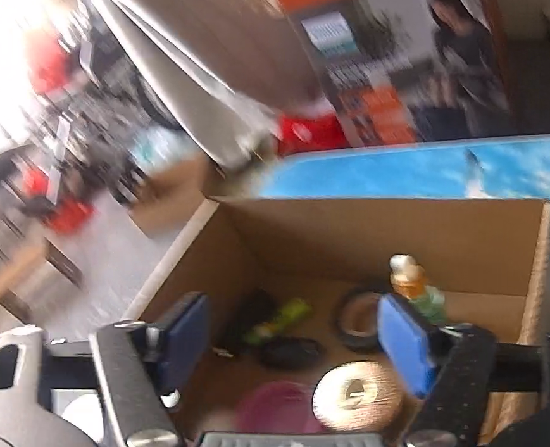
The distance from the camera to pixel 232,83 is 1.36 m.
Between pixel 279,182 and pixel 469,180, the distance is 0.26 m.
The range from the camera to pixel 85,86 is 1.71 m.
Pixel 160,38 sits deeper in the scene than pixel 476,222, by 1.04 m.
A straight line from pixel 46,302 to pixel 85,86 would be 0.86 m long.
